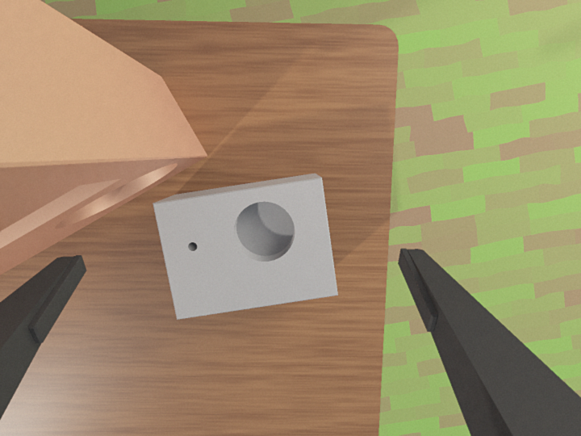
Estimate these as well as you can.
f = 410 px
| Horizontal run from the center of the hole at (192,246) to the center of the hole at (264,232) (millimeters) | 32 |
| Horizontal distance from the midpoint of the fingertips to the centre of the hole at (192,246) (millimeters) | 28 |
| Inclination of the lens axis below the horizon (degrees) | 81 |
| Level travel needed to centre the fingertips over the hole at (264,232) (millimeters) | 4 |
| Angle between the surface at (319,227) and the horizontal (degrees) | 0 |
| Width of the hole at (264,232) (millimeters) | 27 |
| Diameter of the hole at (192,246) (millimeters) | 4 |
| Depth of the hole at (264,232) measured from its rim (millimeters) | 10 |
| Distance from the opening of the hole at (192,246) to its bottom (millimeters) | 8 |
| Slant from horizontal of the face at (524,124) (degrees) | 0 |
